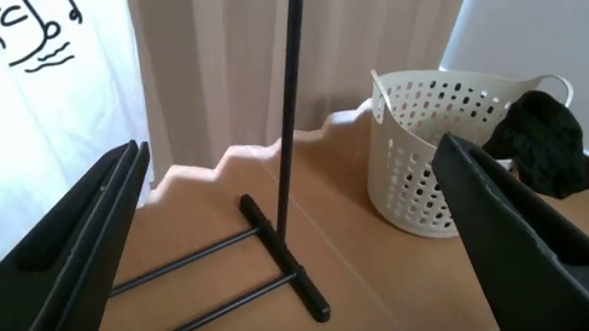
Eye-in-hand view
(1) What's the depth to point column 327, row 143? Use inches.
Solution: 56.5 in
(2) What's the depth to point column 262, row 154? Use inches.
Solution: 52.8 in
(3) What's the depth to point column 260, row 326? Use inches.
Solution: 35.8 in
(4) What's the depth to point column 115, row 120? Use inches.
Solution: 24.2 in
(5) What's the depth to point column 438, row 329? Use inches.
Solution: 37.1 in
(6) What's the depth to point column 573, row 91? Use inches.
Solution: 50.2 in
